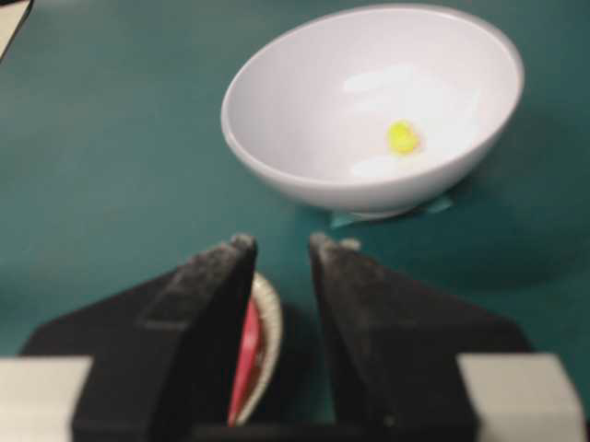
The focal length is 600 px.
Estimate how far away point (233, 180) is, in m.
0.39
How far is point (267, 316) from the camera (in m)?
0.28
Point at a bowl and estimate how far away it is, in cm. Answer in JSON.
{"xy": [312, 106], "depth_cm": 37.2}
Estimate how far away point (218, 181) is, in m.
0.39
